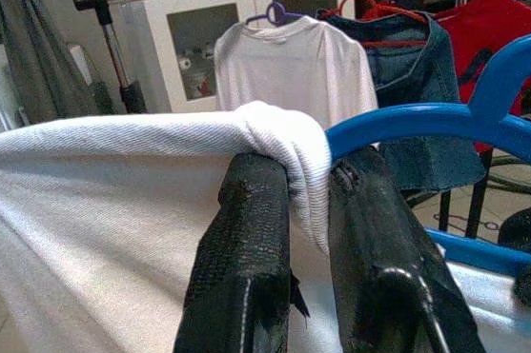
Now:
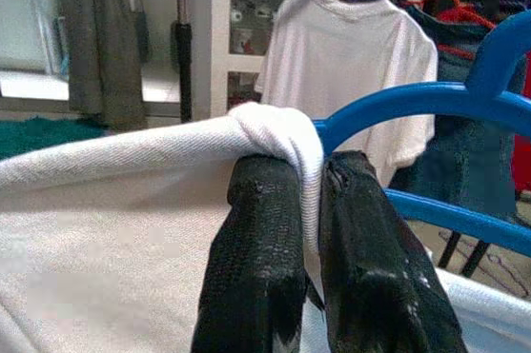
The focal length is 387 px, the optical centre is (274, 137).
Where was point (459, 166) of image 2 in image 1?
[423, 145]
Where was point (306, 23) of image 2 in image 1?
[242, 54]
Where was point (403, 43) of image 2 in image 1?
[332, 50]
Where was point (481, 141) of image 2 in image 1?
hidden
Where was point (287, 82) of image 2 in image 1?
hidden
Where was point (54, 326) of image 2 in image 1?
out of view
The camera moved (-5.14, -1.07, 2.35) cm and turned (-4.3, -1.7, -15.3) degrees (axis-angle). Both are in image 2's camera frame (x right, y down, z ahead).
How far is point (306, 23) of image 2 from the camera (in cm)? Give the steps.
In image 1: (242, 54)
Lens distortion: small
With the camera's turn undone = (242, 54) rotated by (4.3, 1.7, 15.3) degrees = (280, 19)
Parallax in x = 280 − 306 = -26 px
Pixels from centre = 280 − 274 = 6 px
Depth = (focal length × move right − pixels from centre × move ahead) ÷ parallax = (387 × (-5.14) − 6 × 2.35) ÷ (-26) = (-1989.18 − 14.1) ÷ (-26) = -2003.28 ÷ (-26) = 77.0 cm
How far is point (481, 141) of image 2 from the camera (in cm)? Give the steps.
In image 1: hidden, so can't triangulate
Depth ≈ 71.7 cm
